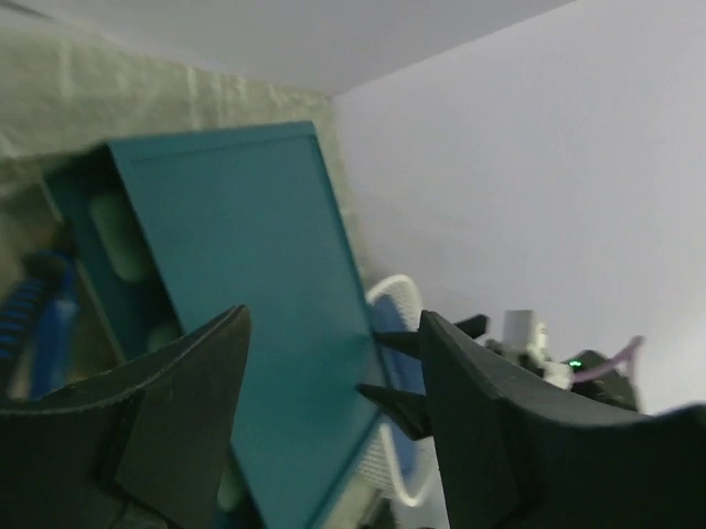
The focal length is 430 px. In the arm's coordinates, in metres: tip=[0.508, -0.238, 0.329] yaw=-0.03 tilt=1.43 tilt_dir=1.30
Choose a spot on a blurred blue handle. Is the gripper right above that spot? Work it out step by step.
Blurred blue handle: at (39, 320)
Where the gripper would land: (28, 368)
Offset right in the image ≈ -0.006 m, ignoring height (the point only appears right of the landing spot because of the viewpoint)
Offset up in the image ≈ 0.026 m
Image right, in the arm's axes = (cos(yaw), sin(yaw)) = (cos(-0.03), sin(-0.03)) = (1.000, -0.030)
Image up, in the arm's axes = (-sin(yaw), cos(yaw)) = (0.030, 1.000)
Move = offset right × image right + offset up × image up = -0.006 × (1.000, -0.030) + 0.026 × (0.030, 1.000) = (-0.005, 0.026) m
Target = tip + move = (0.508, -0.238) + (-0.005, 0.026) = (0.503, -0.212) m
Length of the move = √((-0.005)² + 0.026²) = 0.026 m
Lined up (within 0.02 m)? 0.026 ≥ 0.02, so no
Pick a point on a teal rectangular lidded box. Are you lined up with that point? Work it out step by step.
Teal rectangular lidded box: at (243, 287)
Where the gripper would land: (28, 368)
Offset right in the image ≈ 0.097 m
Offset up in the image ≈ 0.072 m
Image right, in the arm's axes = (cos(yaw), sin(yaw)) = (cos(-0.03), sin(-0.03)) = (1.000, -0.030)
Image up, in the arm's axes = (-sin(yaw), cos(yaw)) = (0.030, 1.000)
Move = offset right × image right + offset up × image up = 0.097 × (1.000, -0.030) + 0.072 × (0.030, 1.000) = (0.099, 0.069) m
Target = tip + move = (0.508, -0.238) + (0.099, 0.069) = (0.607, -0.169) m
Length of the move = √(0.099² + 0.069²) = 0.121 m
Lined up (within 0.02 m)? 0.121 ≥ 0.02, so no
